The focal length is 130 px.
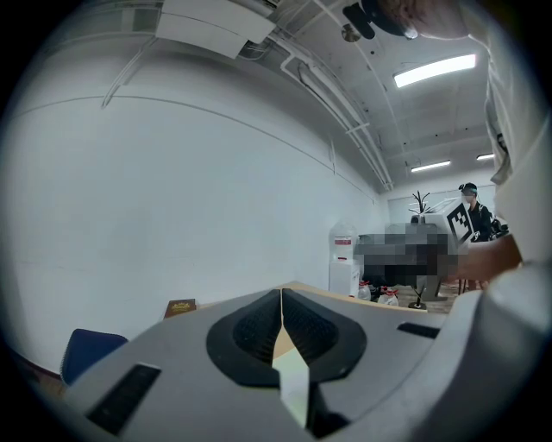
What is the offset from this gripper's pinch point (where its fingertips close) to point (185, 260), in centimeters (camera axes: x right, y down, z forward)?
(-54.3, 16.7, 53.0)

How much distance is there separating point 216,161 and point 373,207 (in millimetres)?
4036

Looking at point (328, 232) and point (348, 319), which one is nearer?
point (348, 319)

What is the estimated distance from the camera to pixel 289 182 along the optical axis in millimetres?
1214

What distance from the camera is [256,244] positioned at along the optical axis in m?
0.938

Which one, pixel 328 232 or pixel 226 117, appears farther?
pixel 328 232

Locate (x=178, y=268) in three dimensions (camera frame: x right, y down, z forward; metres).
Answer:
(-0.571, 0.266, 0.605)

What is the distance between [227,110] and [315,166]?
3.779 feet

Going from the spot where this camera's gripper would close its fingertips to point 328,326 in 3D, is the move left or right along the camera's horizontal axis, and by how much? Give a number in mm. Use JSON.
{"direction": "right", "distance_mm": 19}

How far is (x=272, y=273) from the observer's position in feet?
3.251

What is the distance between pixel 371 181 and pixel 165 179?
15.550ft

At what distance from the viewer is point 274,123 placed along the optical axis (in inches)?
46.86

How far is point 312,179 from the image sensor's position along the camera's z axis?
1.464m

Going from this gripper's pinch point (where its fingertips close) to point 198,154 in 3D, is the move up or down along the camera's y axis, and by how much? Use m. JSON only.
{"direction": "up", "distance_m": 0.508}

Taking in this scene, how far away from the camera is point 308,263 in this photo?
1.264 m

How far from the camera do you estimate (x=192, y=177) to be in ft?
2.308

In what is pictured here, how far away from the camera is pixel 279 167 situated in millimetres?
1155

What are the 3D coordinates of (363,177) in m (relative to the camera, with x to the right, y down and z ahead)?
(2.221, -1.174, 2.951)

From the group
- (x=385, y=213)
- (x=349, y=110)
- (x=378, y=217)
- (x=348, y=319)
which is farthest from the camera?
(x=385, y=213)

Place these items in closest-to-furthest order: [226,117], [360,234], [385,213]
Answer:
1. [226,117]
2. [360,234]
3. [385,213]

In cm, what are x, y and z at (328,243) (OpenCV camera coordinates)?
(60.7, 26.8, 152.3)

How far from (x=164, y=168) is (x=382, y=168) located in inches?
157.91

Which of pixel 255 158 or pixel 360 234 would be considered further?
pixel 360 234

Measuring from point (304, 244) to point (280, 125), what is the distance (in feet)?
4.326

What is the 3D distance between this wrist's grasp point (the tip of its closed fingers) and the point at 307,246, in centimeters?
122.0

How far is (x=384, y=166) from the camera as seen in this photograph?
244.5cm

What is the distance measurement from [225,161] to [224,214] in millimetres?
393
